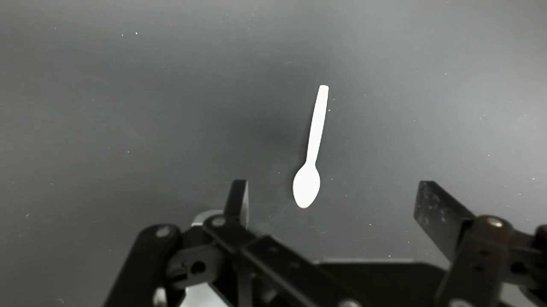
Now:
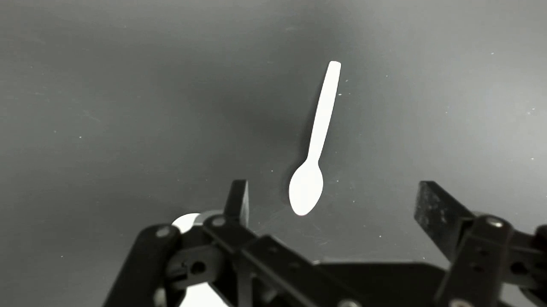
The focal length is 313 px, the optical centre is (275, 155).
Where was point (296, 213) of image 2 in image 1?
[300, 206]
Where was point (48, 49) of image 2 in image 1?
[106, 84]
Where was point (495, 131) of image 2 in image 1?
[456, 134]
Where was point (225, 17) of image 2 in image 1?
[239, 55]
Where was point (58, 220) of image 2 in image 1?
[107, 218]
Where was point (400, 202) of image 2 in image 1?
[384, 195]
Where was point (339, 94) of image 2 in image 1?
[328, 109]
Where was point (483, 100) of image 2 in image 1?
[443, 110]
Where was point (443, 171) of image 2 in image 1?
[417, 168]
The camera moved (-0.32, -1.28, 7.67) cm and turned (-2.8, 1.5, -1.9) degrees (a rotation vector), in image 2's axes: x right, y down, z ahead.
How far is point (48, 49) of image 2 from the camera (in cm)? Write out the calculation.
Match in image 1: (106, 84)
Lens distortion: small
Corrected for the turn = (106, 84) rotated by (2.8, -1.5, 1.9) degrees = (96, 61)
Shift in x = 96 - 48 = 48 px
Pixels from centre = 96 - 275 = -179 px
Depth = (focal length · move right - pixels from centre · move ahead) / shift = (313 · (-0.32) - (-179) · 7.67) / 48 = (-100.16 - (-1372.93)) / 48 = 1272.77 / 48 = 26.5 cm
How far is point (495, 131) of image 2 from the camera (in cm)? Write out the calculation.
Match in image 1: (456, 134)
Lens distortion: small
Corrected for the turn = (456, 134) rotated by (2.8, -1.5, 1.9) degrees = (447, 125)
Shift in x = 447 - 495 = -48 px
Pixels from centre = 447 - 275 = 172 px
Depth = (focal length · move right - pixels from centre · move ahead) / shift = (313 · (-0.32) - 172 · 7.67) / (-48) = (-100.16 - 1319.24) / (-48) = -1419.4 / (-48) = 29.6 cm
